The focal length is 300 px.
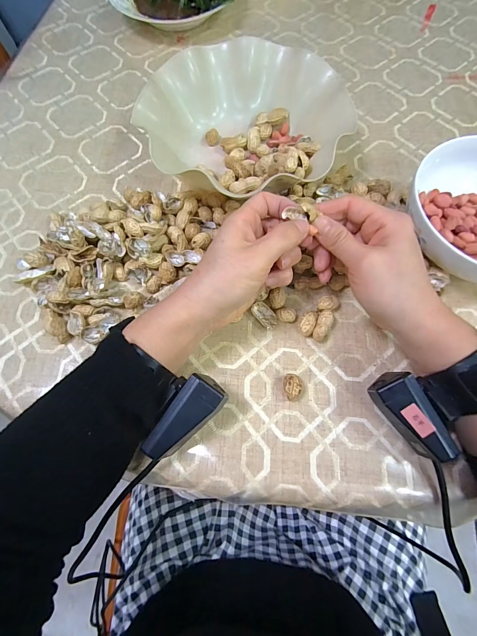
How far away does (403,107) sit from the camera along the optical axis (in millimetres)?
406

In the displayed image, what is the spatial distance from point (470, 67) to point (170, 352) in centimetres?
58.7

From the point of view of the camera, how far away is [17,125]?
0.401 metres

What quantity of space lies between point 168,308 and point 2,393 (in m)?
0.186

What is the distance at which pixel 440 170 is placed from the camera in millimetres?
309

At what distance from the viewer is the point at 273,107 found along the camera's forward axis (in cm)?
37.7

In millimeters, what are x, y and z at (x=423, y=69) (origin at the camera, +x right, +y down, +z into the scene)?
(268, -360, 433)

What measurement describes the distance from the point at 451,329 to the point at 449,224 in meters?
0.140

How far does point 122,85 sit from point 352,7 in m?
0.401

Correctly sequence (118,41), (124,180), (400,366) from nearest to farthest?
(400,366) < (124,180) < (118,41)

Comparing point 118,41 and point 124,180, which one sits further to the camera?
point 118,41

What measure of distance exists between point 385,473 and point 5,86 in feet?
2.222

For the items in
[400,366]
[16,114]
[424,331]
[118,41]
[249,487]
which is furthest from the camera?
[118,41]

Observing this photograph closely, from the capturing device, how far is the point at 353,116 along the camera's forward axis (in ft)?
1.006

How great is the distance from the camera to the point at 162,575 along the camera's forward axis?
1.222 ft

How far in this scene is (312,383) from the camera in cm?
27.4

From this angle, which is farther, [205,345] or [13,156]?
[13,156]

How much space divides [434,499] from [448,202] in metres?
0.280

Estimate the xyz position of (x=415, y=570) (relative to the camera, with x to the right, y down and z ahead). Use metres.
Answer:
(0.225, 0.322, 0.381)

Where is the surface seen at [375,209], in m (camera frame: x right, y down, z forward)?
(0.104, -0.083, 0.227)

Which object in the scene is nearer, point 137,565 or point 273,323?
point 273,323

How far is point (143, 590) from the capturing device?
0.370 m

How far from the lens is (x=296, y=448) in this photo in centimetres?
25.4
